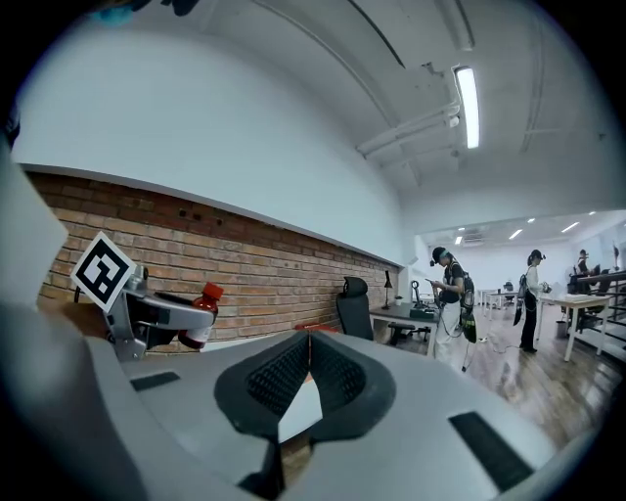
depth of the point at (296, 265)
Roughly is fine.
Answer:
1009 mm
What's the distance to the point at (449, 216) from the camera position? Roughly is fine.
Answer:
2029 mm
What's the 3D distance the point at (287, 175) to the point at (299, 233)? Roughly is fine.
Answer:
399 mm
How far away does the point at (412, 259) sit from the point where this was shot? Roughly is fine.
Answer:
2490 mm
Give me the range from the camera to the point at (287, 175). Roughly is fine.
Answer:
844 mm
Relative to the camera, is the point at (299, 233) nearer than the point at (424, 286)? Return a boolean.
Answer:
true
